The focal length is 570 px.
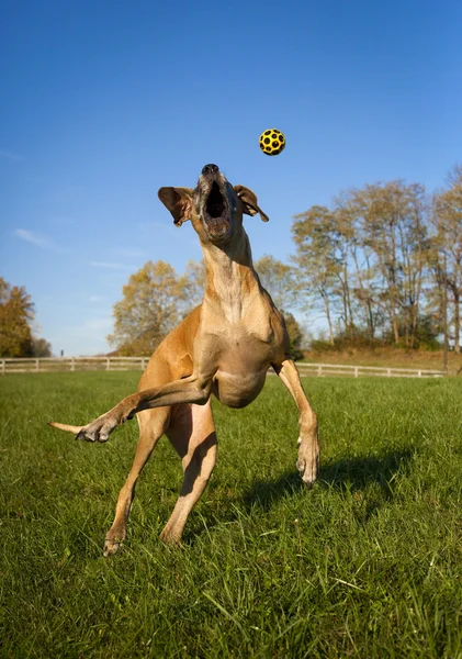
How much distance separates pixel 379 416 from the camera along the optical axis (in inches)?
246

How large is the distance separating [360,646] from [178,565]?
126 centimetres

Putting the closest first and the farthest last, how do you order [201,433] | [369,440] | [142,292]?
[201,433] < [369,440] < [142,292]

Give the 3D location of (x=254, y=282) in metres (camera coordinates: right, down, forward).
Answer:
(0.16, -0.32, 3.89)

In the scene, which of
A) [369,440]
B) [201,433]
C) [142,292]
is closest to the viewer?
[201,433]

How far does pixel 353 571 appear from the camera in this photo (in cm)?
265

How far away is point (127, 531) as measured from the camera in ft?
12.8

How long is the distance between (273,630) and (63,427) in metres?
2.95

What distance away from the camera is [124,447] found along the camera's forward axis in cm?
675

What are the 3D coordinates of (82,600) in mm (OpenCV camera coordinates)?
(-747, 1364, 2879)

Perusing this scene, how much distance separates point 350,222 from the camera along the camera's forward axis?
136ft

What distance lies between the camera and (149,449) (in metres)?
4.17

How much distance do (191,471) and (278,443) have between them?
6.04ft

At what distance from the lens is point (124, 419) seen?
3.39 m

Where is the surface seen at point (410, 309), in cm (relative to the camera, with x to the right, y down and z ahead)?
(1278, -144, 4053)

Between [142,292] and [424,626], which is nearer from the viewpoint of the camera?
[424,626]

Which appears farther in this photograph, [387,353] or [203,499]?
[387,353]

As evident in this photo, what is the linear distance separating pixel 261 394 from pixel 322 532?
750cm

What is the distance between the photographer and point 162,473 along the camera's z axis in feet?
17.7

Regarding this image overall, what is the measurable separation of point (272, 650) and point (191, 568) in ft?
2.81

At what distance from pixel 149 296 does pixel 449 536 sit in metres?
50.9

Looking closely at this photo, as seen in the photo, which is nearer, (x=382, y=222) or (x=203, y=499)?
(x=203, y=499)

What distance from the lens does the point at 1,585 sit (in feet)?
10.4
